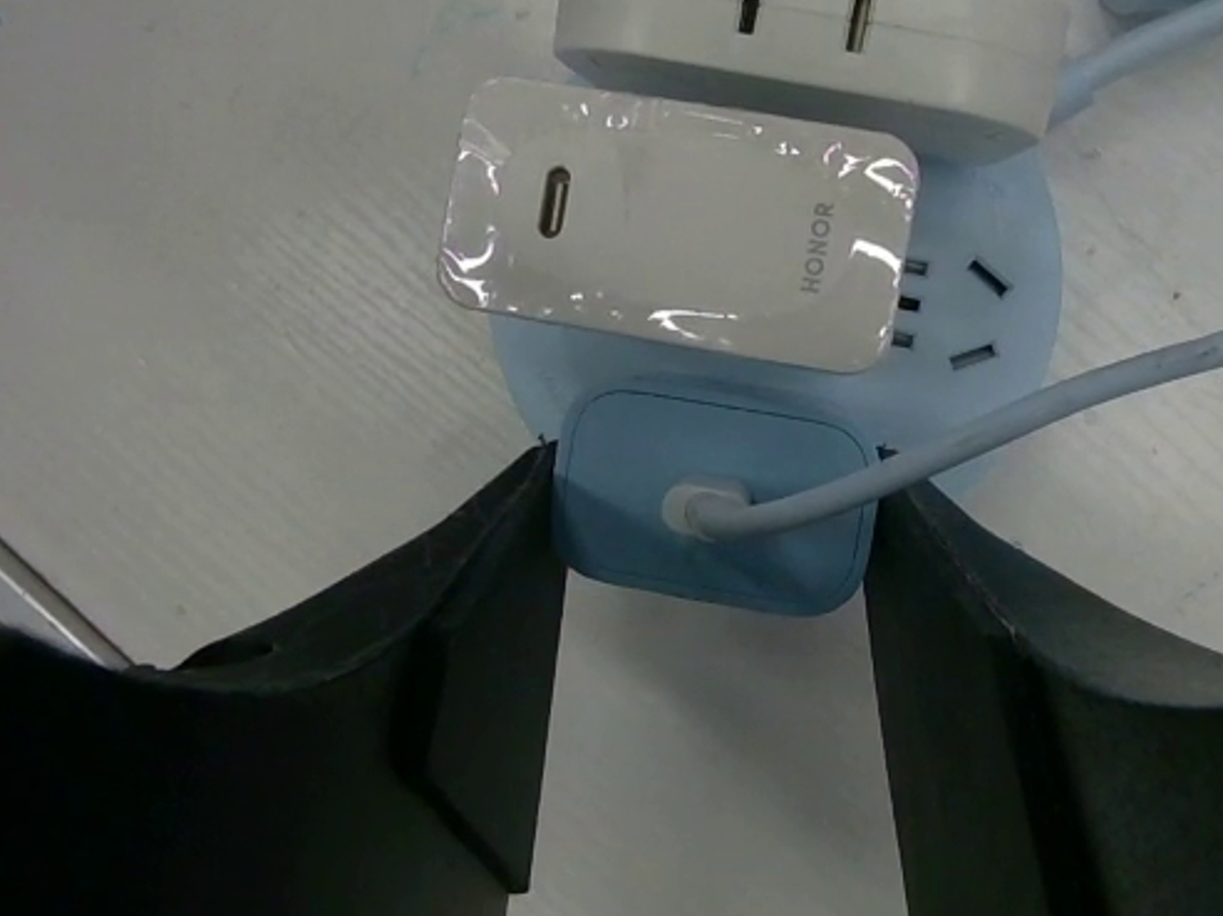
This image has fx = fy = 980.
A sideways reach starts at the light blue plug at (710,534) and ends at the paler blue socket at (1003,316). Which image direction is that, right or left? right
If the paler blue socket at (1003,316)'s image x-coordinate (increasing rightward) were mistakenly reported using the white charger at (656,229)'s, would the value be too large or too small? too small
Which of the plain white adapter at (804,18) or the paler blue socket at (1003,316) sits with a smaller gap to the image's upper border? the plain white adapter
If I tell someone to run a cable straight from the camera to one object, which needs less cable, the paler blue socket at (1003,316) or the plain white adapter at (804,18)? the plain white adapter
